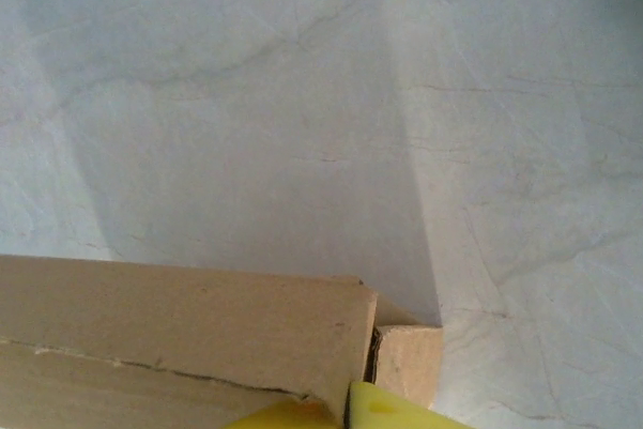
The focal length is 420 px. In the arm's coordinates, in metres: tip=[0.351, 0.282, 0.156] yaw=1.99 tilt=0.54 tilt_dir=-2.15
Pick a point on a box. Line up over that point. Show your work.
Box: at (169, 358)
Spot straight below the gripper: (425, 310)
Gap right in the image ≈ -0.038 m
Gap up in the image ≈ 0.010 m (measured parallel to the ground, though from here the point appears below the landing spot)
Image right, in the arm's axes = (cos(yaw), sin(yaw)) = (cos(1.99), sin(1.99)) = (-0.407, 0.913)
Image up, in the arm's axes = (-sin(yaw), cos(yaw)) = (-0.913, -0.407)
Move = gap right * image right + gap up * image up = -0.038 * (-0.407, 0.913) + 0.010 * (-0.913, -0.407) = (0.006, -0.039) m
Goal = tip + move = (0.351, 0.282) + (0.006, -0.039) = (0.357, 0.243) m
Distance to move = sqrt(0.006^2 + (-0.039)^2) = 0.039 m
Already lined up (within 0.02 m)? 0.039 >= 0.02, so no
